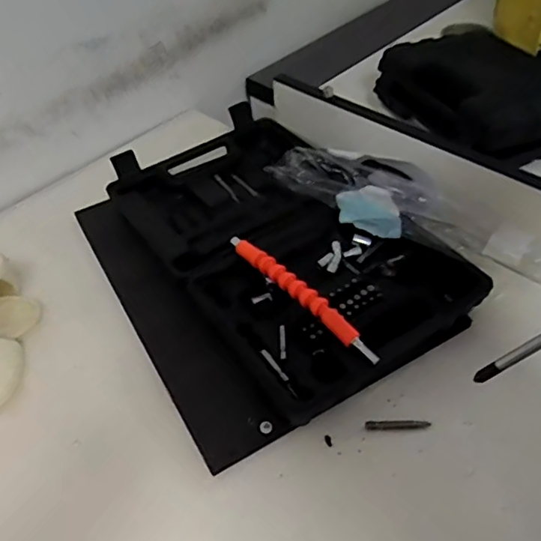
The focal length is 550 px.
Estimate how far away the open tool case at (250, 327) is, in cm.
51.5
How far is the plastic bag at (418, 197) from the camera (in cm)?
51.2
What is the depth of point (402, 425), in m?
0.41
